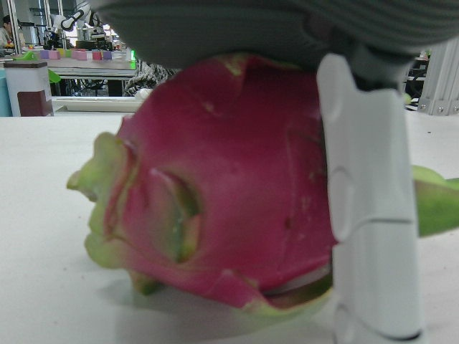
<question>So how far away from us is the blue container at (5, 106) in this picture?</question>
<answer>0.641 meters</answer>
